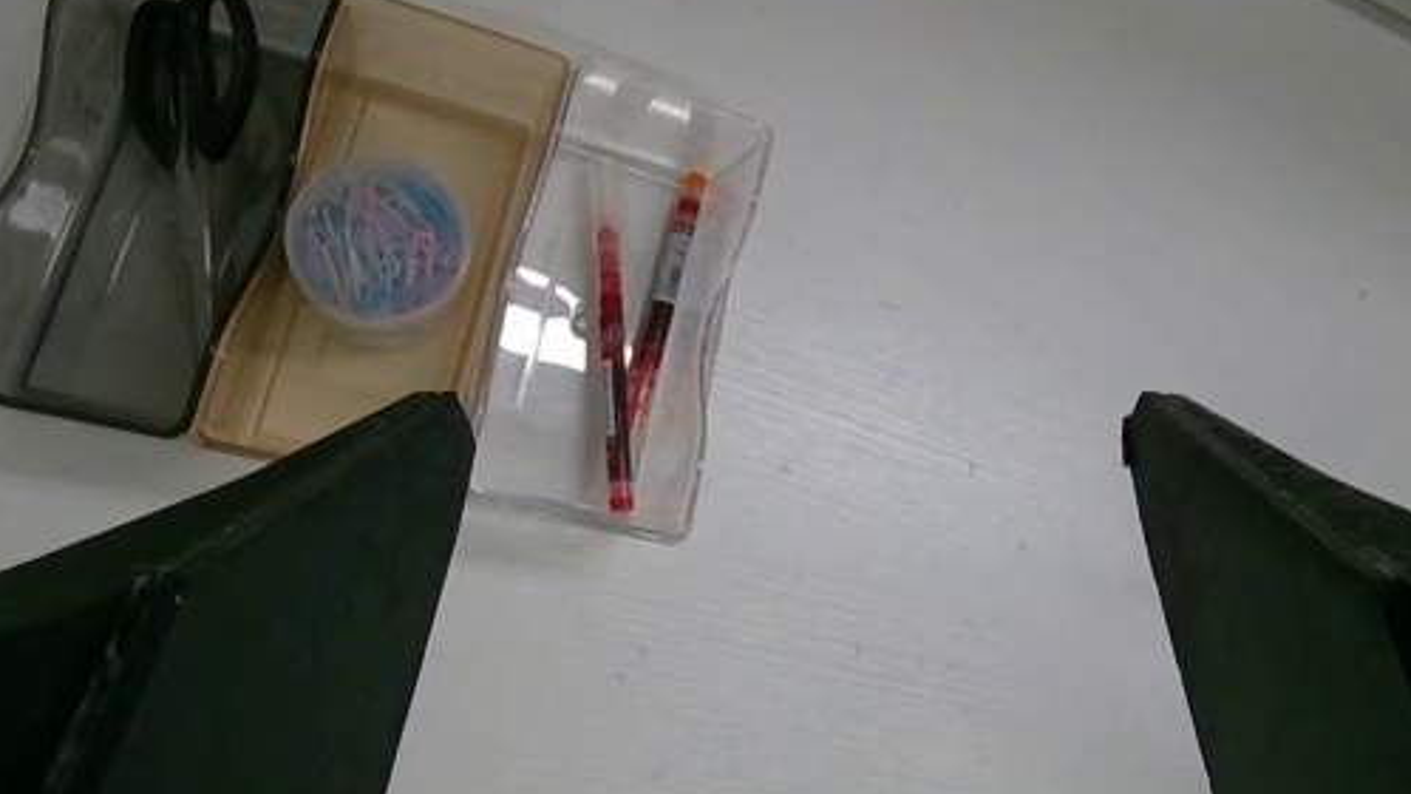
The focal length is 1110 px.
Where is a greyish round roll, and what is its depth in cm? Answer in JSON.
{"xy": [381, 236], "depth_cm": 37.7}
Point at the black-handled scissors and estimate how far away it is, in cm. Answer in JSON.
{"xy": [182, 66], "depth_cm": 38.0}
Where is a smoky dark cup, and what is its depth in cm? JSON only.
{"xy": [41, 265], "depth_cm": 37.1}
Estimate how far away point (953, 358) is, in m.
0.504
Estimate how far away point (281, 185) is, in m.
0.368
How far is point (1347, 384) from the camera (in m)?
0.591
